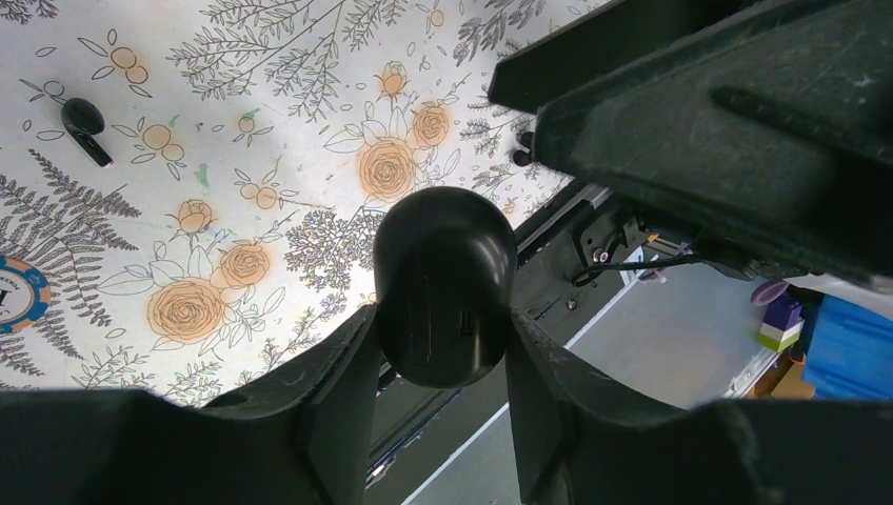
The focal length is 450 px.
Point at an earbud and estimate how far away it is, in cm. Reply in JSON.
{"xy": [82, 118], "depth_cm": 20.3}
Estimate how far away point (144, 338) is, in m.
0.26
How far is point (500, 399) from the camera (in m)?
0.43
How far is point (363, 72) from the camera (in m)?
0.27
